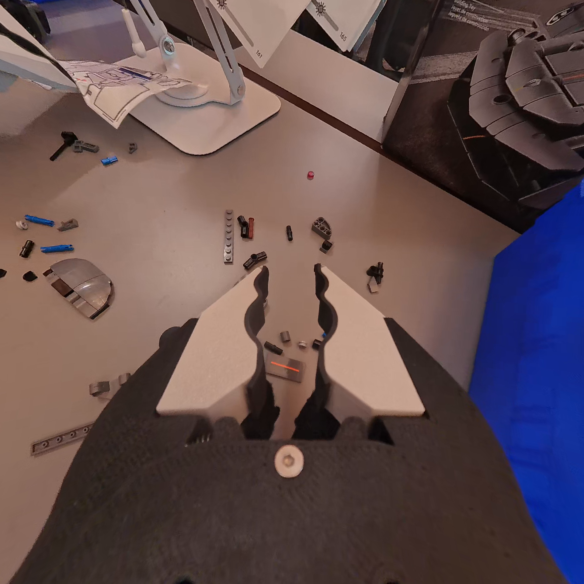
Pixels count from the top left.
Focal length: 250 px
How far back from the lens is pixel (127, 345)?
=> 197mm
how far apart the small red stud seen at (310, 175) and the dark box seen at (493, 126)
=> 185mm
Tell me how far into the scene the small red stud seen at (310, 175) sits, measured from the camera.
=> 291mm
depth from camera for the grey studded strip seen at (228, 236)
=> 244mm
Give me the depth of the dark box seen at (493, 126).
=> 242mm
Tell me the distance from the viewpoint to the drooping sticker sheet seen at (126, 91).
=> 253mm
